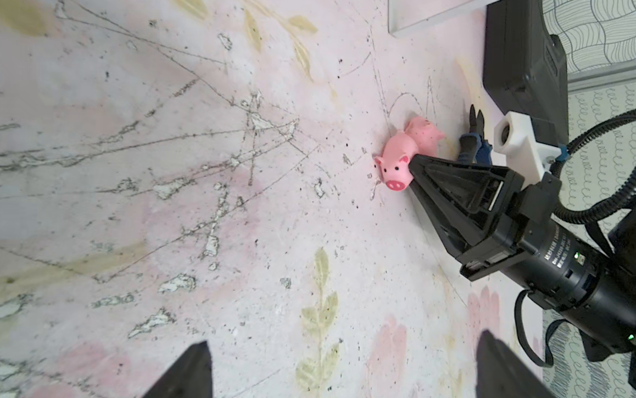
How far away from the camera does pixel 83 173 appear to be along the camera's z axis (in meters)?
0.17

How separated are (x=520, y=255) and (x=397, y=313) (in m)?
0.12

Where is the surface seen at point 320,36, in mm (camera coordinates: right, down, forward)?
(2, -118, 275)

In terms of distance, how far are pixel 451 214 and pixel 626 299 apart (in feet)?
0.43

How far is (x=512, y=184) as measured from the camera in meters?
0.28

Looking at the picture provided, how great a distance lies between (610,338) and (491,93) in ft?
1.13

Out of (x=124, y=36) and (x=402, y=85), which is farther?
(x=402, y=85)

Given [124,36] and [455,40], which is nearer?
[124,36]

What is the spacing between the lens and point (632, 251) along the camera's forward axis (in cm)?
24.8

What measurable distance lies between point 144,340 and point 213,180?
0.258ft

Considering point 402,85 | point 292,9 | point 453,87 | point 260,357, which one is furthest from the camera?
point 453,87

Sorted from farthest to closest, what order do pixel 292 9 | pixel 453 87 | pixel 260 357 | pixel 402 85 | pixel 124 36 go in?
pixel 453 87
pixel 402 85
pixel 292 9
pixel 260 357
pixel 124 36

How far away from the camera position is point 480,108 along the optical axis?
0.49m

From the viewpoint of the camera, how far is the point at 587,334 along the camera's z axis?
0.28 m

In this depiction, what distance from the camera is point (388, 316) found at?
323mm

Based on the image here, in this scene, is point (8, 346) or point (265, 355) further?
point (265, 355)

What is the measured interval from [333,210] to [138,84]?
0.492 ft

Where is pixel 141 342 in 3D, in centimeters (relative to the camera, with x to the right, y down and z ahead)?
(-8.1, 6.1, 18.8)

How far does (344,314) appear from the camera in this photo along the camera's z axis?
28.5cm

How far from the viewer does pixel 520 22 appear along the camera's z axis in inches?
19.13

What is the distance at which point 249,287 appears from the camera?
22.9 centimetres

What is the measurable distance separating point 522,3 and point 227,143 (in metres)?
0.50

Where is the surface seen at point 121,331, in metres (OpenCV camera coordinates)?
(-0.088, 0.055, 0.182)
